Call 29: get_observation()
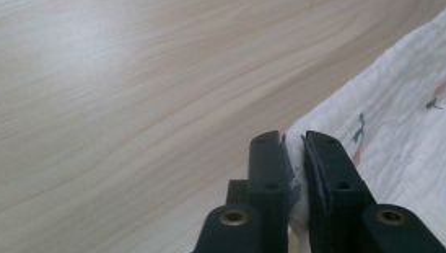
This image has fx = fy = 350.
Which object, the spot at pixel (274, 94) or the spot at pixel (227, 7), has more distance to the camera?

the spot at pixel (227, 7)

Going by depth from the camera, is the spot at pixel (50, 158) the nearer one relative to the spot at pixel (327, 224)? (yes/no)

no

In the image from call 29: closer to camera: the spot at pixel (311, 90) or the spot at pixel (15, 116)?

the spot at pixel (15, 116)

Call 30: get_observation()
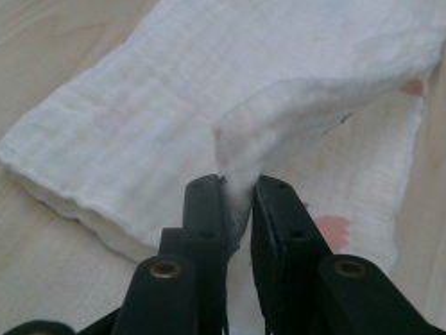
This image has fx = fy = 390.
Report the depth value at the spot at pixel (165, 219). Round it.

13 centimeters

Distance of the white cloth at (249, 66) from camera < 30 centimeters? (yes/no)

yes

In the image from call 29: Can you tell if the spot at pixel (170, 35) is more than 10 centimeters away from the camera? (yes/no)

yes

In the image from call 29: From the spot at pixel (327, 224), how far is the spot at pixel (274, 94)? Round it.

16 centimeters

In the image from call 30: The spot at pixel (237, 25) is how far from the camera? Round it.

20 centimeters

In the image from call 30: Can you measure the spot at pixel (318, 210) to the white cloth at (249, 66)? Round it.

7 centimeters

